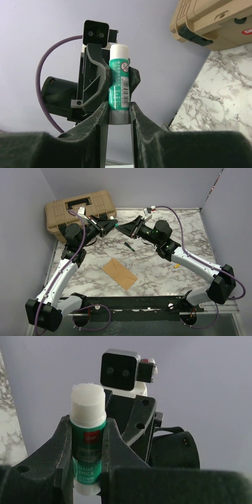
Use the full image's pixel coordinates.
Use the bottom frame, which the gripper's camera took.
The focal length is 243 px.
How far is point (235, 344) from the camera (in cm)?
76.9
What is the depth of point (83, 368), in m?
0.840
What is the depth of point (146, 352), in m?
0.808
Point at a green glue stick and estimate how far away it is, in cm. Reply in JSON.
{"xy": [88, 420], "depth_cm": 11.8}
